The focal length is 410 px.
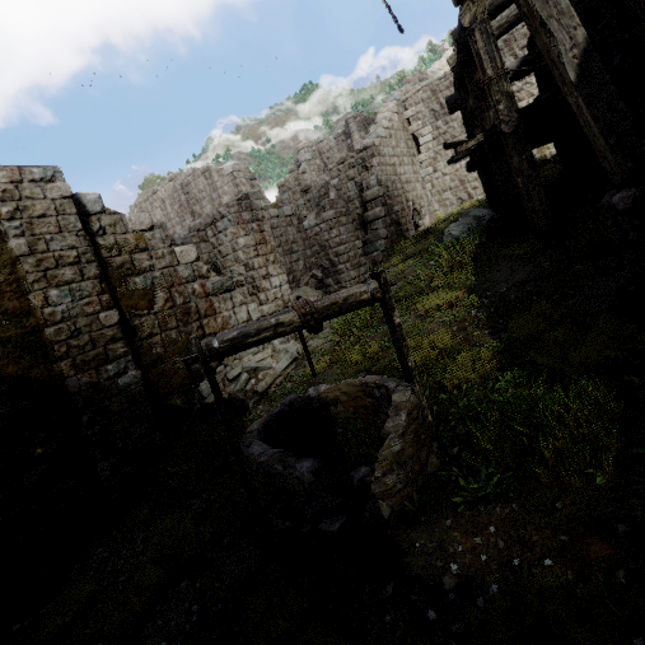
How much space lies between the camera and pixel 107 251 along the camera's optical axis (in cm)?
842

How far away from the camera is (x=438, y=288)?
9.30 metres

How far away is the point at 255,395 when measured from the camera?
29.7 feet

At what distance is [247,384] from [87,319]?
364 cm

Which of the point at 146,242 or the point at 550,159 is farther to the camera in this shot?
the point at 550,159

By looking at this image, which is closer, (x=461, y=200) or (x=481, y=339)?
(x=481, y=339)

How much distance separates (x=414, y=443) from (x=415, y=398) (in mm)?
430

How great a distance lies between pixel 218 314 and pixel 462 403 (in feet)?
23.8

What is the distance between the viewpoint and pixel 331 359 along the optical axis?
8.87 metres

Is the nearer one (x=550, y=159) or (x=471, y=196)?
(x=550, y=159)

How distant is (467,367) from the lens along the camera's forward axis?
202 inches

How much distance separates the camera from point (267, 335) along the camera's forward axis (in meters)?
4.21

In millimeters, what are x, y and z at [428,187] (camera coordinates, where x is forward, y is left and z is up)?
(22942, -5925, 7618)

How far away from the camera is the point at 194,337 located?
13.2ft

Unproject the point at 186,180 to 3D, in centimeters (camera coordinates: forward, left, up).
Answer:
(2682, 927, 973)

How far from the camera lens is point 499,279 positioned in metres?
7.83

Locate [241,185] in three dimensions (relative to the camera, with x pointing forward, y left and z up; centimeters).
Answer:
(2427, 498, 842)

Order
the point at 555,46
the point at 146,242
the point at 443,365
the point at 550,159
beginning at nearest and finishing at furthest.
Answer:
the point at 555,46, the point at 443,365, the point at 146,242, the point at 550,159

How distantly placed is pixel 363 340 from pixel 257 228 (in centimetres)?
516

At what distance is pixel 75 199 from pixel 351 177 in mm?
14285

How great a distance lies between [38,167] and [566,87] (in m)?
8.51

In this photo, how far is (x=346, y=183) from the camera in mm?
20128

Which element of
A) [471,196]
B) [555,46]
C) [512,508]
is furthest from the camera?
[471,196]
